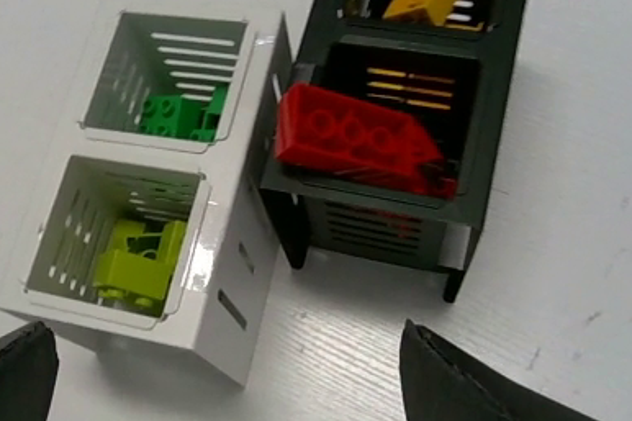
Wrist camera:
If the green lego at (167,117) were pushed sideways until it fit snugly against the red lego at (331,133), which way would it travel in the photo, right or left? right
Is the green lego at (167,117) lost if only the left half of the frame is kept? no
Of two statements, 'the white container at (110,174) is left of the centre' and 'the white container at (110,174) is right of the centre', which is false, the second or the first? the second
